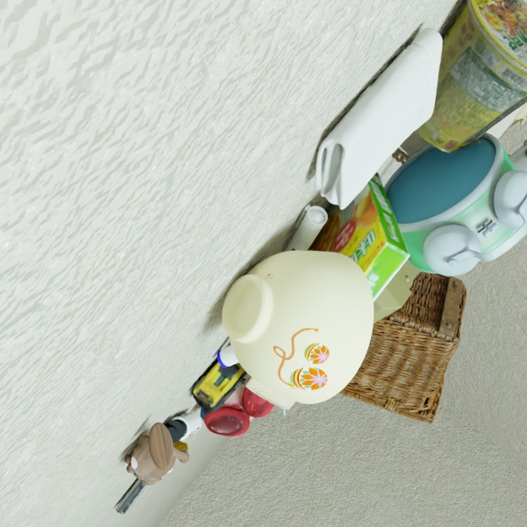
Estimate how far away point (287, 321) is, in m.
0.533
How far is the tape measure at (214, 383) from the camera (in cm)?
81.0
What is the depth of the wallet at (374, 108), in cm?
52.0
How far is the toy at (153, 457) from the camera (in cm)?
69.1
